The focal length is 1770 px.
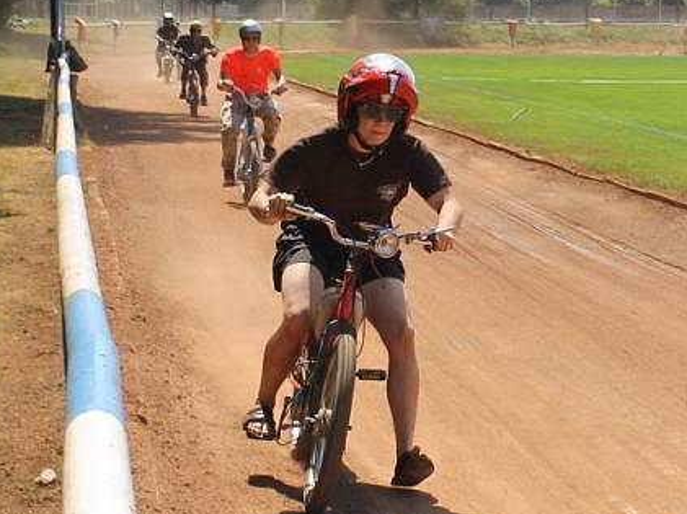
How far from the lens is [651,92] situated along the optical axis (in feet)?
138

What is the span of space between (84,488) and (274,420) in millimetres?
3308

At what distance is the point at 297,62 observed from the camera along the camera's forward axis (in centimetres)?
5880

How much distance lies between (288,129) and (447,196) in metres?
21.0

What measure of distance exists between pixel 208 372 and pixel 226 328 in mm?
1455

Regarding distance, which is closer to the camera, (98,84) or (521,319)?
(521,319)

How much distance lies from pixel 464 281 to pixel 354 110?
6.45m

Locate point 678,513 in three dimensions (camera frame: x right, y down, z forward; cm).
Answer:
(141, 108, 740)

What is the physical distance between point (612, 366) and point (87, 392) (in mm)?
4710

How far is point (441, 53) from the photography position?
78.6 m

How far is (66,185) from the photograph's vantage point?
14.2 metres

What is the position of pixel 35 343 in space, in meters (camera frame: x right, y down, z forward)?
(-1.87, 0.52, 10.91)

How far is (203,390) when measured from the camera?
390 inches

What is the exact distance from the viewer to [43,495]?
7367 millimetres

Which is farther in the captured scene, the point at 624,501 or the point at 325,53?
the point at 325,53

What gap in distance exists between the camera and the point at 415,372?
305 inches

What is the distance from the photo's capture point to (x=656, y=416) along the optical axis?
362 inches

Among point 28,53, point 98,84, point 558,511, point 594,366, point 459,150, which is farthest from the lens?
point 28,53

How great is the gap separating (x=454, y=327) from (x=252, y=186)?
23.7ft

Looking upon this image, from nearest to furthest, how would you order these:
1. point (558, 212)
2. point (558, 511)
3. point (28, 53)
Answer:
1. point (558, 511)
2. point (558, 212)
3. point (28, 53)

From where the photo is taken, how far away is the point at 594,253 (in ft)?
50.8

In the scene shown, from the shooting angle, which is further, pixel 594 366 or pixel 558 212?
pixel 558 212

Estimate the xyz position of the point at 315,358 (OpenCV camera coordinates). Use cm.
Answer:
(-12, 44, 766)
